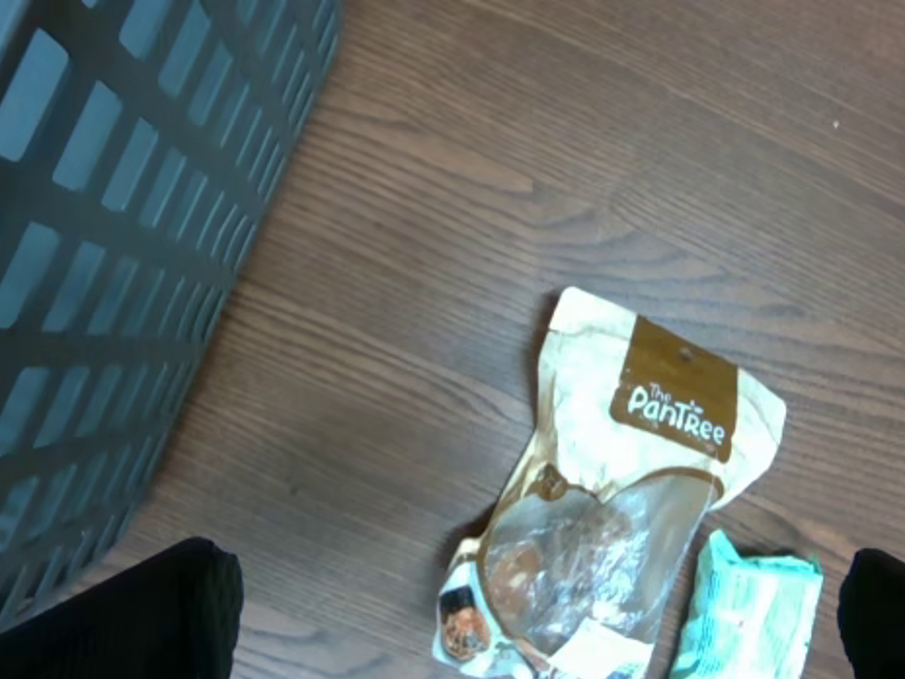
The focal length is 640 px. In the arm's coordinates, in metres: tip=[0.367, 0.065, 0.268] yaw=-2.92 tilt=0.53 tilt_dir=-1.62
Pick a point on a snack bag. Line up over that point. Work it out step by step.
Snack bag: at (660, 422)
Where the gripper would land: (462, 436)
Error right in the image ~ 0.101 m
Error up in the image ~ 0.010 m
Image right, in the arm's axes = (cos(yaw), sin(yaw)) = (cos(-2.92), sin(-2.92)) = (-0.976, -0.220)
Image up, in the arm's axes = (-sin(yaw), cos(yaw)) = (0.220, -0.976)
Move = error right * image right + error up * image up = 0.101 * (-0.976, -0.220) + 0.010 * (0.220, -0.976) = (-0.096, -0.032) m
New position = tip + move = (0.367, 0.065) + (-0.096, -0.032) = (0.271, 0.033) m
Length of the move = sqrt((-0.096)**2 + (-0.032)**2) = 0.101 m
Already lined up (within 0.02 m)? 0.101 >= 0.02, so no
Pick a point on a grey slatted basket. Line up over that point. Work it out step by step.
Grey slatted basket: at (110, 110)
Where the gripper would land: (462, 436)
Error right in the image ~ -0.100 m
Error up in the image ~ 0.099 m
Image right, in the arm's axes = (cos(yaw), sin(yaw)) = (cos(-2.92), sin(-2.92)) = (-0.976, -0.220)
Image up, in the arm's axes = (-sin(yaw), cos(yaw)) = (0.220, -0.976)
Move = error right * image right + error up * image up = -0.100 * (-0.976, -0.220) + 0.099 * (0.220, -0.976) = (0.119, -0.075) m
New position = tip + move = (0.367, 0.065) + (0.119, -0.075) = (0.486, -0.010) m
Length of the move = sqrt(0.119**2 + (-0.075)**2) = 0.141 m
Already lined up (within 0.02 m)? 0.141 >= 0.02, so no
